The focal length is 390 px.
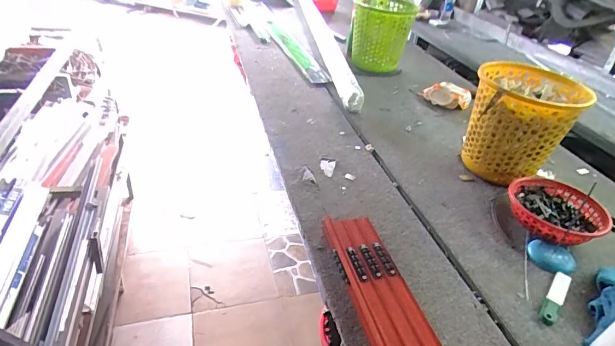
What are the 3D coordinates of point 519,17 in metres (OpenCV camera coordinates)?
(1.343, -0.983, 2.472)

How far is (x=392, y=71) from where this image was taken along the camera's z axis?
5.175ft

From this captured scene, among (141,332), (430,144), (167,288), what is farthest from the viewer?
(167,288)

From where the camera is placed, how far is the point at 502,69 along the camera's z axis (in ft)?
3.305

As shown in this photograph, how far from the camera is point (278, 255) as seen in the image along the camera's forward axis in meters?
2.094

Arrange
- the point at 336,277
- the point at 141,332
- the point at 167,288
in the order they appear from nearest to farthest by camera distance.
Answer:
the point at 336,277 → the point at 141,332 → the point at 167,288

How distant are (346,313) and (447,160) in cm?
60.1

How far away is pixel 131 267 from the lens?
5.723ft

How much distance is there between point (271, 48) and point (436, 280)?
86.2cm

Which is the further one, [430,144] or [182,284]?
[182,284]

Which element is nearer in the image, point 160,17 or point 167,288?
point 167,288

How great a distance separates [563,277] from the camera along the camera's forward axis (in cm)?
74.5

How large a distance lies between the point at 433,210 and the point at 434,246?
0.116 m

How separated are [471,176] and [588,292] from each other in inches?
14.11

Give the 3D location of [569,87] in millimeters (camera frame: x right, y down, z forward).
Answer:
(642, -208, 956)

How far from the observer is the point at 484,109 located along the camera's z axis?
92.4 centimetres

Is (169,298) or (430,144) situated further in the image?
(169,298)

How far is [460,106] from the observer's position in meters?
1.336

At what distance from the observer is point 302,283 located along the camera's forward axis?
6.482ft

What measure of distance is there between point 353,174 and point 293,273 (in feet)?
3.845

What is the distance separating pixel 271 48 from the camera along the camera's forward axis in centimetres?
123.6

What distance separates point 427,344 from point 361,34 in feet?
4.137

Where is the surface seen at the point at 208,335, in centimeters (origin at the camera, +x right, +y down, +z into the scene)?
(-41.4, 67.9, 162.7)
